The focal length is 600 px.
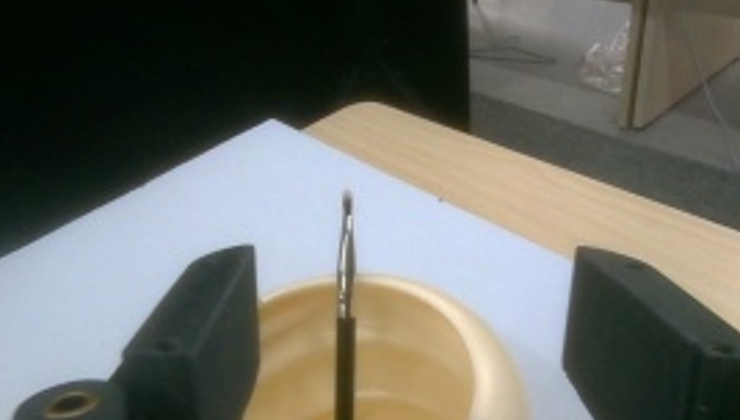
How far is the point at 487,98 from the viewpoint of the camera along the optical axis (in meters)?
2.01

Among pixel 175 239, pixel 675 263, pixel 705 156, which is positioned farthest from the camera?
pixel 705 156

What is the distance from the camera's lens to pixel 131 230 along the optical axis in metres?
0.41

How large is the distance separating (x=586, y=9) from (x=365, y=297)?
2522mm

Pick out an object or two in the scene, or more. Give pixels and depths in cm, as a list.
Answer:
- thin black brush (346,374): 17.9 cm

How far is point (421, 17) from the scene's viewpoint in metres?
1.20

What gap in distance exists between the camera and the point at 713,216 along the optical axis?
140.2 cm

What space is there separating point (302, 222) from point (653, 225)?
0.22 meters

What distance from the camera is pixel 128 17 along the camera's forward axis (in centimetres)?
64.2

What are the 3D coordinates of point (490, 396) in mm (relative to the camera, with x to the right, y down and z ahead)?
(29, 46, 144)

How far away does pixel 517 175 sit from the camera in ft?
1.42

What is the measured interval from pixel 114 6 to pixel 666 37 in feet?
4.75

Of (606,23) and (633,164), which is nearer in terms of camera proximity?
(633,164)

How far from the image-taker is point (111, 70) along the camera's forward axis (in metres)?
0.64

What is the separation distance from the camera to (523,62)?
2174 mm

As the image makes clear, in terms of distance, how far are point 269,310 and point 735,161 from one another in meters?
1.68

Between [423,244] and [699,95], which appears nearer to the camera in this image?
[423,244]

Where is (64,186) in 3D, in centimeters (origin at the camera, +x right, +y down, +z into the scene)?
(-32.7, -2.5, 63.7)
